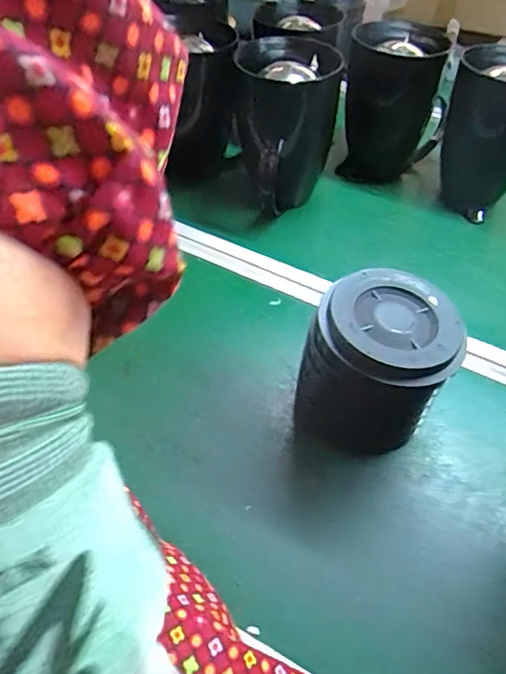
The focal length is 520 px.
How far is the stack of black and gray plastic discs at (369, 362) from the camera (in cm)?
46.2
